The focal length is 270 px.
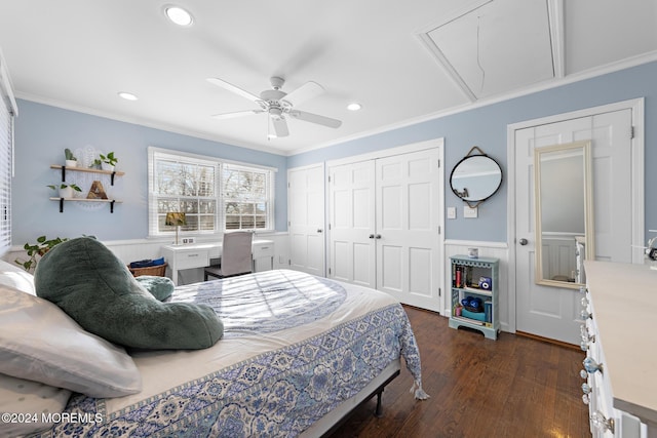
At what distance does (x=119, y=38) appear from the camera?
1.88 meters

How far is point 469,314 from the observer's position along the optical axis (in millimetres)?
2836

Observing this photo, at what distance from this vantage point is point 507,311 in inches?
109

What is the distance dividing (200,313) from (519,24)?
252cm

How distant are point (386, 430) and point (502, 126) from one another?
2915 millimetres

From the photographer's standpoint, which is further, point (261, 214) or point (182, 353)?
point (261, 214)

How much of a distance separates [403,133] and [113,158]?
3590 mm

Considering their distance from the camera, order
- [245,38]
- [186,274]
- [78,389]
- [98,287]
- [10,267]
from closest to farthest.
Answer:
[78,389] < [98,287] < [10,267] < [245,38] < [186,274]

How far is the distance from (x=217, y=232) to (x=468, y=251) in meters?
3.53

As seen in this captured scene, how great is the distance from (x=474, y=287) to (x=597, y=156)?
62.3 inches

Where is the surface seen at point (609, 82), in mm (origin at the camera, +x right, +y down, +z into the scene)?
(2354, -1145, 2244)

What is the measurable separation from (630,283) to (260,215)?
450 centimetres

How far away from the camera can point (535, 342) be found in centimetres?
256

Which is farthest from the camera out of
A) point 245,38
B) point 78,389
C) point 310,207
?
point 310,207

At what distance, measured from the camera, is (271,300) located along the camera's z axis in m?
1.73

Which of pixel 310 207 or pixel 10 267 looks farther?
pixel 310 207

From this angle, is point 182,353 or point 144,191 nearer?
point 182,353

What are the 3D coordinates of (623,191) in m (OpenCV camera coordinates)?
(2.43, -0.23, 2.20)

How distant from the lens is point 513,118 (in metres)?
2.72

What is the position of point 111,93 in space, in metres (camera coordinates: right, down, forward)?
(-2.21, -1.27, 2.72)

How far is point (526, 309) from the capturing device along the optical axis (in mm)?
2682

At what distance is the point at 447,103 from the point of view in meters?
2.96

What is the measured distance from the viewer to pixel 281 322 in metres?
1.35
